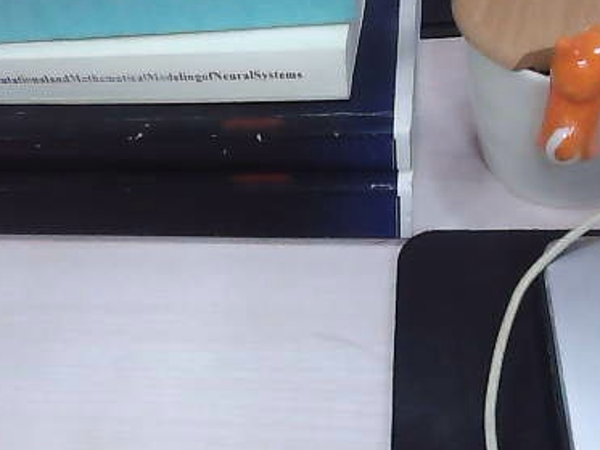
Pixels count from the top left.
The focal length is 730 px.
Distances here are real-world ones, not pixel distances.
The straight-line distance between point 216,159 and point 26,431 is 0.13 meters.
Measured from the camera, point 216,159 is 0.31 meters away.
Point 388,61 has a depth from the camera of 0.31 meters.
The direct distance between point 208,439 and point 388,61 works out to 0.17 meters.
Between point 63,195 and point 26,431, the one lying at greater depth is point 63,195.
